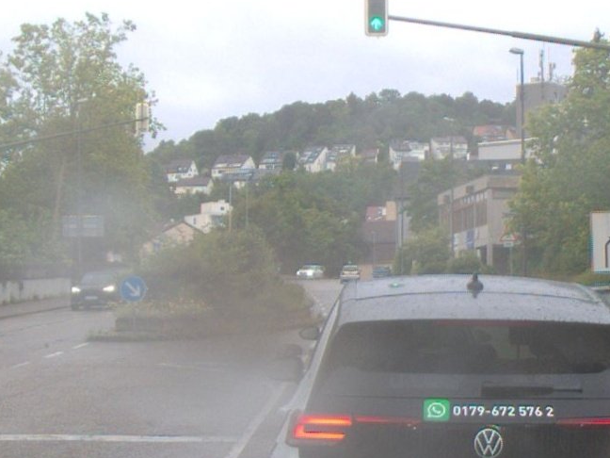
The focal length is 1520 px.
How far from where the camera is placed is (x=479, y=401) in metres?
5.81

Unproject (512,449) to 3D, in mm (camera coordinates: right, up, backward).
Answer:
(801, -807, -5801)

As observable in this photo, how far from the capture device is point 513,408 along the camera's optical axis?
5.81m

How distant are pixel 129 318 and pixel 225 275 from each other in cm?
328

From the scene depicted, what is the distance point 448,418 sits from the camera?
579cm

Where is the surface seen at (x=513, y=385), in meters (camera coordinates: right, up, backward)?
(0.80, -0.58, -5.80)

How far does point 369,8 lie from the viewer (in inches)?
1155

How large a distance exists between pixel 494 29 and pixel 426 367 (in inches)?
951

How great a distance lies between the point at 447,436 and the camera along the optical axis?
581cm

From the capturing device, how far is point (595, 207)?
49.1m

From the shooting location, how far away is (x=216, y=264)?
38164mm

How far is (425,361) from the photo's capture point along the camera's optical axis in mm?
5878

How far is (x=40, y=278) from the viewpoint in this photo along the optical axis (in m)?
72.8

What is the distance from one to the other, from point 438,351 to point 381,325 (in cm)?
35

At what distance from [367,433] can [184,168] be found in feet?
99.8

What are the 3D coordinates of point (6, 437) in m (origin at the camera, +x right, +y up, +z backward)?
(-2.91, -1.95, -15.04)

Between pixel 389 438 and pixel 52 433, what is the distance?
10050 mm

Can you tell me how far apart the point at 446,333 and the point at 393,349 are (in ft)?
1.08
